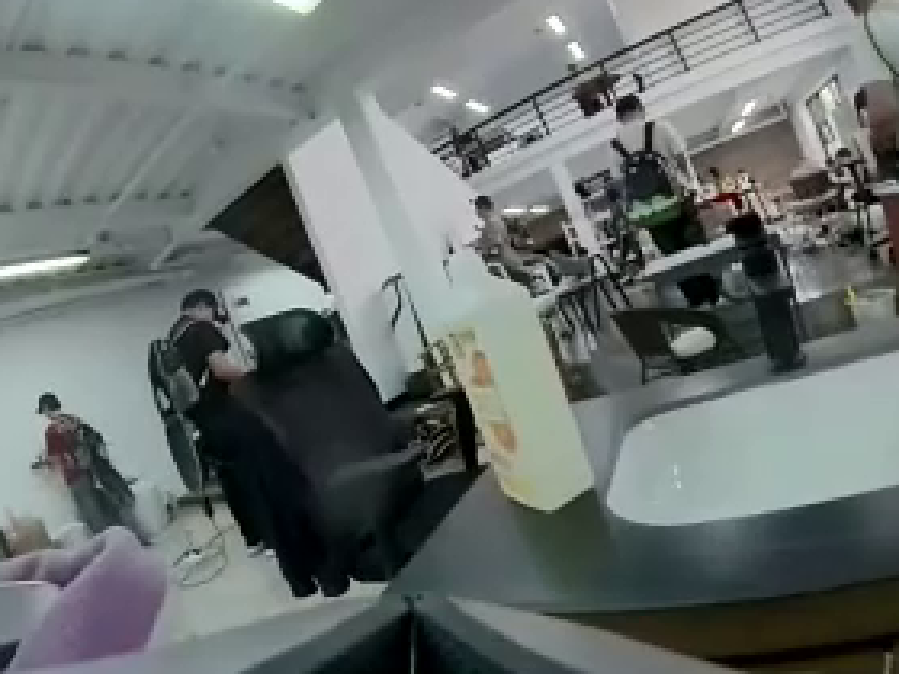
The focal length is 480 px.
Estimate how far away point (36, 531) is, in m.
3.497
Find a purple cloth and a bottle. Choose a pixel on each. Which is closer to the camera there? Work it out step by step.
Purple cloth: pixel (113, 579), depth ≈ 17.7 cm
Bottle: pixel (499, 345), depth ≈ 44.8 cm
Compare the depths: 17.7 < 44.8
Closer to the camera: purple cloth
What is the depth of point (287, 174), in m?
3.952
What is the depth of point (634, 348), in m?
2.195
